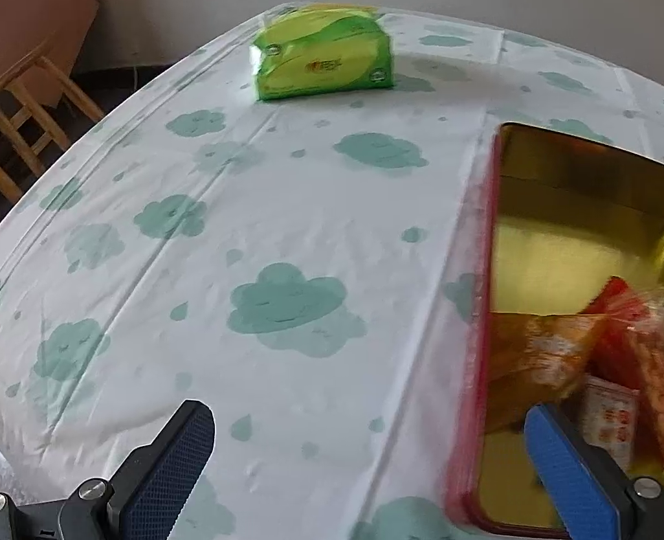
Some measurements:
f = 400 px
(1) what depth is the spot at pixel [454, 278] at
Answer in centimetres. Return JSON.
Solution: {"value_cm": 22.3}
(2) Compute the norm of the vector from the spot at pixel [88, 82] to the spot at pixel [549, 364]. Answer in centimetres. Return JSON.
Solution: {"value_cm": 269.1}
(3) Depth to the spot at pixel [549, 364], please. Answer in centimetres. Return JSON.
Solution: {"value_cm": 14.7}
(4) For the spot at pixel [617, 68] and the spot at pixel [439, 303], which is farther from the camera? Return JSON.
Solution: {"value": "spot at pixel [617, 68]"}
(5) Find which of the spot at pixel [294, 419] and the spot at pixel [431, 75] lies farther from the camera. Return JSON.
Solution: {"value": "spot at pixel [431, 75]"}
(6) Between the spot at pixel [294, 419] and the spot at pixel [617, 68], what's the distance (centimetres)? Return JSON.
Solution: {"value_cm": 60.5}
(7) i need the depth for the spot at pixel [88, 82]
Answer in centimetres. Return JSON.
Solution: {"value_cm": 193.5}
